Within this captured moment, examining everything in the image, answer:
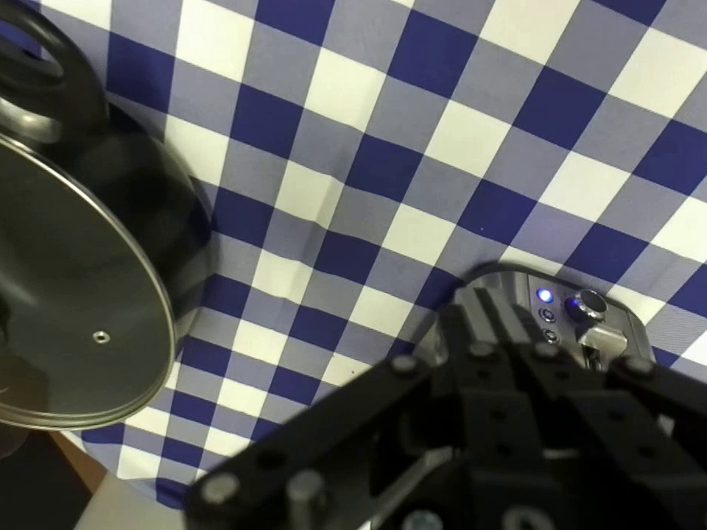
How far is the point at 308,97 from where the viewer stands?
0.375 metres

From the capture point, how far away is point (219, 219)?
1.444ft

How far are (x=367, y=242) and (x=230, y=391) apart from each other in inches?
9.25

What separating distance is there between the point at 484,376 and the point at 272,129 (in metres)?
0.312

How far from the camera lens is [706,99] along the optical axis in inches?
13.17

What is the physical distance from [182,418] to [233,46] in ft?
1.310

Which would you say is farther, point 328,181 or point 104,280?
point 328,181

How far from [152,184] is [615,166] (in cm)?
31.2

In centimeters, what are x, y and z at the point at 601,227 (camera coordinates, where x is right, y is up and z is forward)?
(18.3, 2.8, 39.2)

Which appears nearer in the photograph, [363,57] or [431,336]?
[363,57]

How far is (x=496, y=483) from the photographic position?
0.261 ft

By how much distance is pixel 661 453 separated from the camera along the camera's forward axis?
0.087 metres

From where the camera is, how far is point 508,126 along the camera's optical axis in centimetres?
36.3

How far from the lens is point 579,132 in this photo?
35.8cm

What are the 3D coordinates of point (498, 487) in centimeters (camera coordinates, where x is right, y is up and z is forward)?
(2.1, -3.3, 7.8)

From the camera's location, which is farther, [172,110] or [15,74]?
[172,110]

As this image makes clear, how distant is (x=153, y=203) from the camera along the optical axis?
35.1 cm

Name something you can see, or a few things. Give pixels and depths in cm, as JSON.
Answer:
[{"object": "round knob", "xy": [591, 304], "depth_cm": 37.2}]
